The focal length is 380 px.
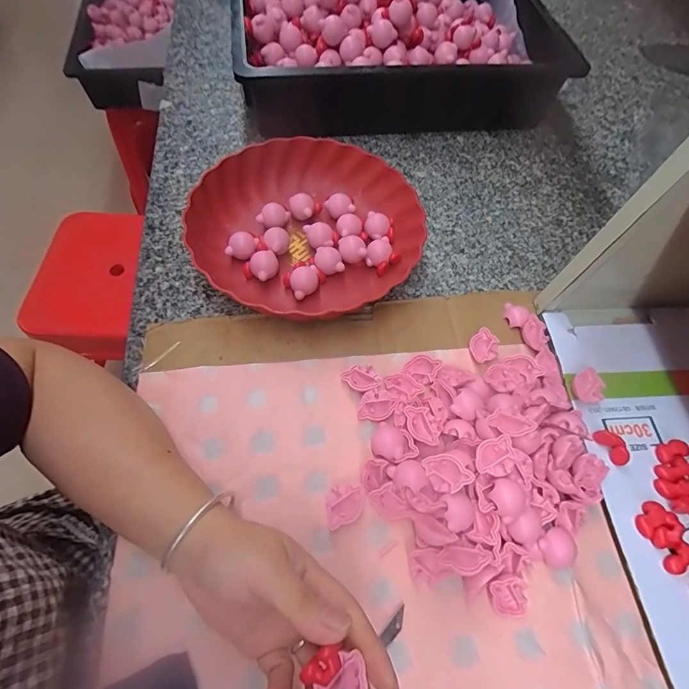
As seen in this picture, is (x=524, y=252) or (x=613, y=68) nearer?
(x=524, y=252)

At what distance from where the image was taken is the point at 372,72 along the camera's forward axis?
448mm

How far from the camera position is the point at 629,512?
0.315 m

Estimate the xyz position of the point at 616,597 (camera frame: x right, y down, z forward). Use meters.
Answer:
(0.209, 0.194, 0.296)

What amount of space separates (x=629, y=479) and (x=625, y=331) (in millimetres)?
150

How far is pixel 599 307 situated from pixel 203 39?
0.674 m

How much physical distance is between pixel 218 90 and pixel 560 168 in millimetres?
495

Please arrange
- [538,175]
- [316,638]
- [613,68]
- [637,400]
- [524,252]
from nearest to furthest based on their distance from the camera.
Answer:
[316,638] → [637,400] → [524,252] → [538,175] → [613,68]

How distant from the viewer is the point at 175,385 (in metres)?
0.347

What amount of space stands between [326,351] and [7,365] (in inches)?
9.56

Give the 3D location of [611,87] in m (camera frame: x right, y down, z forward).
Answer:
(0.430, -0.415, 0.621)

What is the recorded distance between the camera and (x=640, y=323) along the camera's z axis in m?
0.395

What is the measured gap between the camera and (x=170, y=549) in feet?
0.791

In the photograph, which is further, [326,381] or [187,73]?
[187,73]

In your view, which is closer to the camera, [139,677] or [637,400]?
[139,677]

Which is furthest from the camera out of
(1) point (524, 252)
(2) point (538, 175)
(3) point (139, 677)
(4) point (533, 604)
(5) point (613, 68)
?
(5) point (613, 68)

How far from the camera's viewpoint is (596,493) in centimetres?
31.2

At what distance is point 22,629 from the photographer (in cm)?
21.3

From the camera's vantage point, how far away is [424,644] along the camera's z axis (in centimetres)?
27.5

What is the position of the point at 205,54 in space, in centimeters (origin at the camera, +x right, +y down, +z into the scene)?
(-21.0, -43.7, 58.1)

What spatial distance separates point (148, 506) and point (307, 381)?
159 millimetres

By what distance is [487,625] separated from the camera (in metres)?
0.282

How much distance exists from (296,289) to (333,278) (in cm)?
5.0
